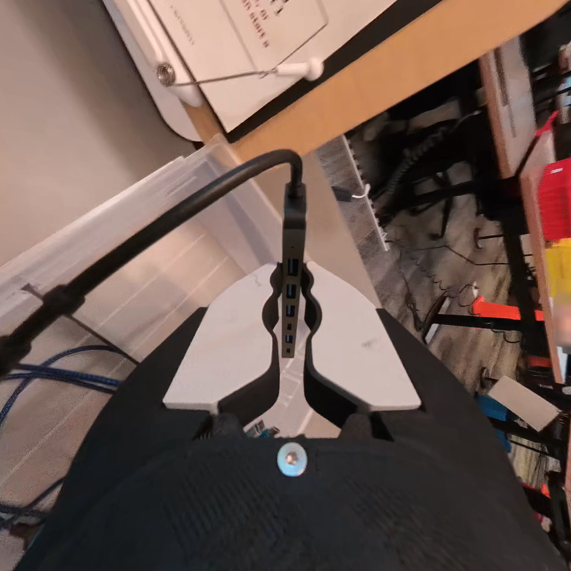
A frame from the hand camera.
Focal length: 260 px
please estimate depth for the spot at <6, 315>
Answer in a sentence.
The distance between the lens and the spot at <6, 315> is 7.3 inches.
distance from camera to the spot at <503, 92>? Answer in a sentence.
The camera sees the spot at <503, 92> at a depth of 38.8 inches.
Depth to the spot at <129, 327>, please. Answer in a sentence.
The estimated depth of the spot at <129, 327> from the camera is 9.1 inches.
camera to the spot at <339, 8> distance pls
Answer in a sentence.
In camera coordinates, the spot at <339, 8> has a depth of 5.1 inches.
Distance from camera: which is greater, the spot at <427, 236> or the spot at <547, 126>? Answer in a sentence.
Between the spot at <547, 126> and the spot at <427, 236>, the one that lies farther from the camera is the spot at <427, 236>.
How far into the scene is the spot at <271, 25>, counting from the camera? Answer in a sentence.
Relative to the camera, the spot at <271, 25> sits at a depth of 5.5 inches.
